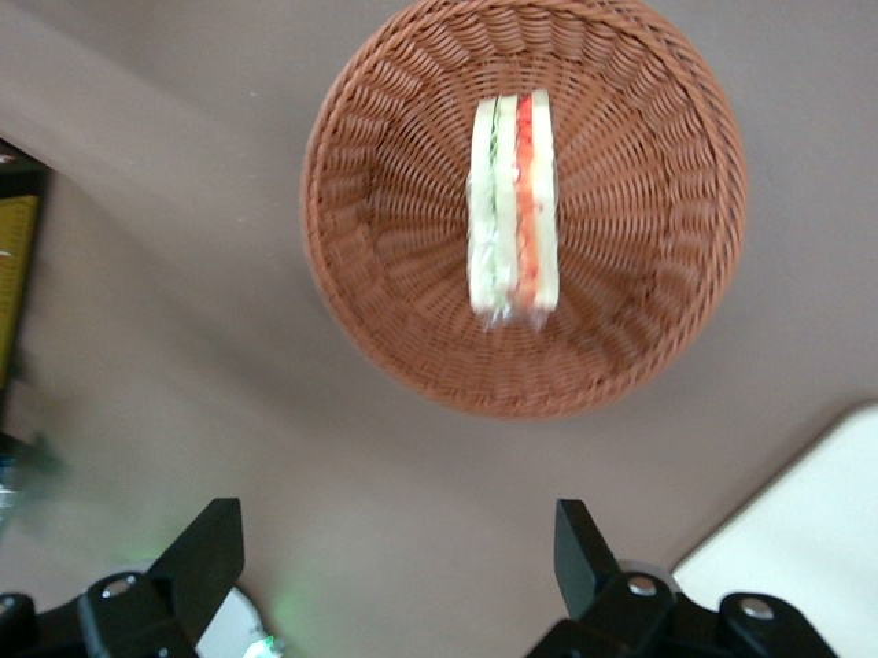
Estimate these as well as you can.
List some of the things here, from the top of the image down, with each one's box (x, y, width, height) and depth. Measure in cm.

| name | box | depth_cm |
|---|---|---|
| brown wicker basket | [302, 0, 443, 418] | 36.4 |
| wrapped sandwich | [468, 90, 92, 238] | 29.9 |
| black and yellow box | [0, 140, 49, 277] | 44.2 |
| white board | [674, 406, 204, 252] | 46.4 |

